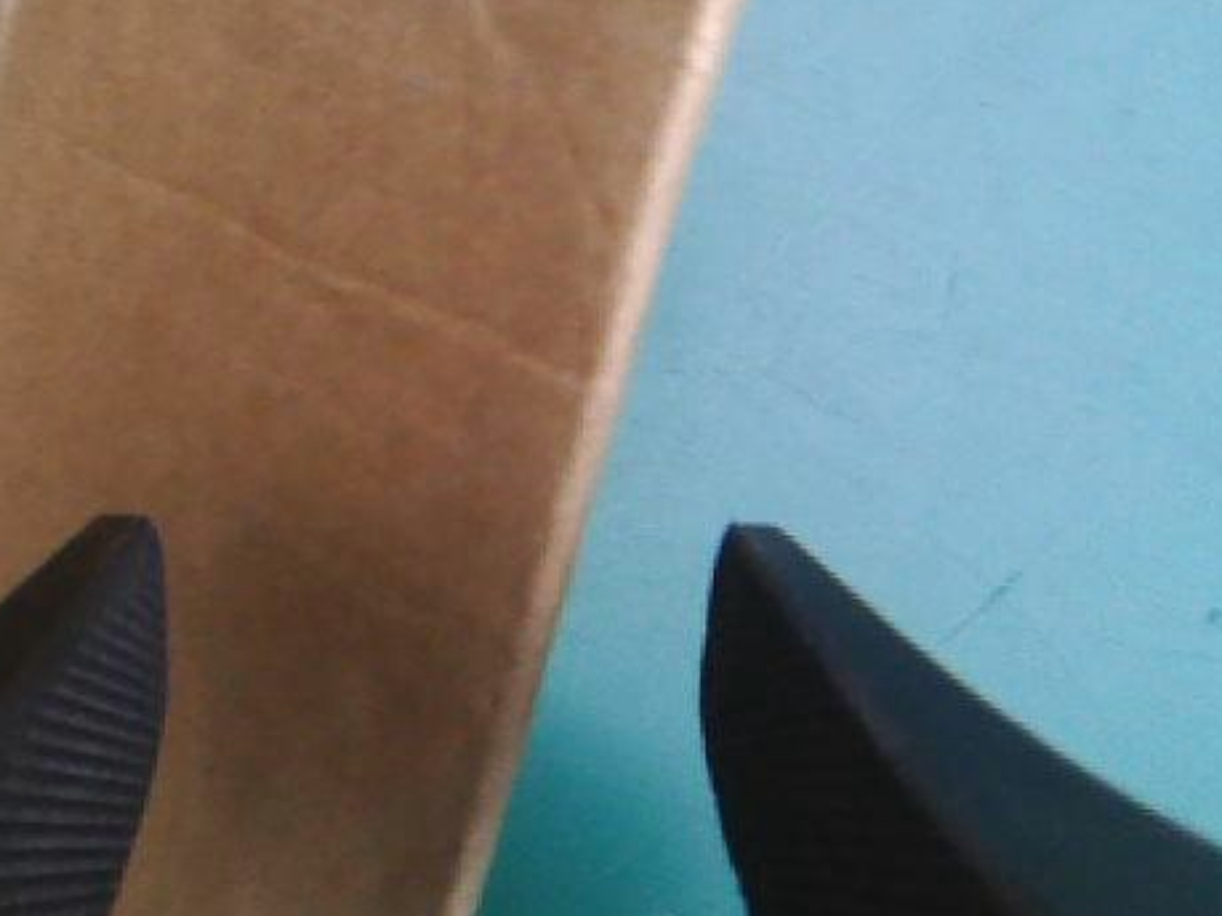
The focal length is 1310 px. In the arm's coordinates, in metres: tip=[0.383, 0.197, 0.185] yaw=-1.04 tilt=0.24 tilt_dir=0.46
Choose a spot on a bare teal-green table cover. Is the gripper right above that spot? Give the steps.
Bare teal-green table cover: pixel (1013, 227)
Where the gripper would land: (421, 396)
Offset right in the image ≈ 0.096 m
Offset up in the image ≈ 0.029 m
Image right, in the arm's axes = (cos(yaw), sin(yaw)) = (cos(-1.04), sin(-1.04)) = (0.506, -0.862)
Image up, in the arm's axes = (-sin(yaw), cos(yaw)) = (0.862, 0.506)
Move = offset right · image right + offset up · image up = 0.096 · (0.506, -0.862) + 0.029 · (0.862, 0.506) = (0.074, -0.068) m
Goal = tip + move = (0.383, 0.197) + (0.074, -0.068) = (0.457, 0.129) m
Length of the move = √(0.074² + (-0.068)²) = 0.100 m
Lined up (within 0.02 m)? 0.100 ≥ 0.02, so no
